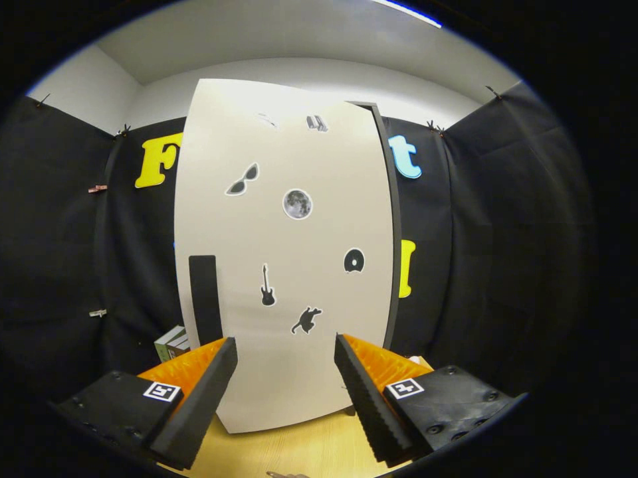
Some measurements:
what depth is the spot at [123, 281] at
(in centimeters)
Around 63.2 centimeters.

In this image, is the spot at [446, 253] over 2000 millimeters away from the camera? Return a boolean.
False

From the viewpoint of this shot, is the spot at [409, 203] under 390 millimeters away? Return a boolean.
False

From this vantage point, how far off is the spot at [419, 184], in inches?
Around 38.1 inches.

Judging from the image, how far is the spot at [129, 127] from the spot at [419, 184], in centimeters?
Around 157.9 centimeters.

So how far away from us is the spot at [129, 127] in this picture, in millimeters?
Around 687 millimeters.

